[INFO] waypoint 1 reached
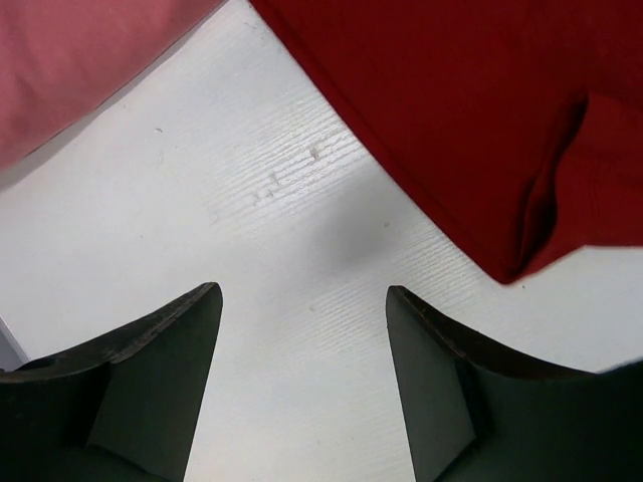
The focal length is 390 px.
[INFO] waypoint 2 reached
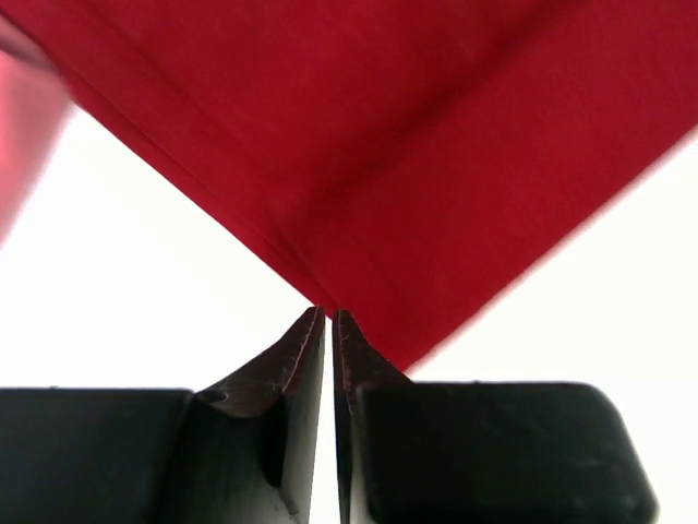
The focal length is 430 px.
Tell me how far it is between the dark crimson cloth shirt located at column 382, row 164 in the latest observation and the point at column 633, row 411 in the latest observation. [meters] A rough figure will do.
0.19m
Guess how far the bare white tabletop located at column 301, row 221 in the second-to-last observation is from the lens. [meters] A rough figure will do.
0.25m
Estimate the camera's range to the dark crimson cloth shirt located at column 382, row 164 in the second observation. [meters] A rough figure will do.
0.19m
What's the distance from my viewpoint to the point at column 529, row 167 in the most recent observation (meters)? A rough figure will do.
0.18m
